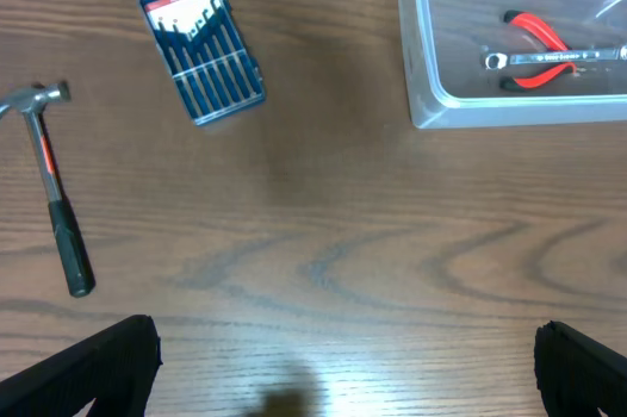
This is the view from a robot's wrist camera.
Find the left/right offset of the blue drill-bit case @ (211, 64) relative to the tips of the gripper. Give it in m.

Best guess: 0.122 m left.

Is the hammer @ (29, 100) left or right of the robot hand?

Easy: left.

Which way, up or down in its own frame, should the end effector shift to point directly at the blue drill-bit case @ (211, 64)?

You'd move up.

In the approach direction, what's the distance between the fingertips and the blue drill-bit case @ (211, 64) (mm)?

Estimated 293 mm.

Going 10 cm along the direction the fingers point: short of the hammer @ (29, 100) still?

Yes.

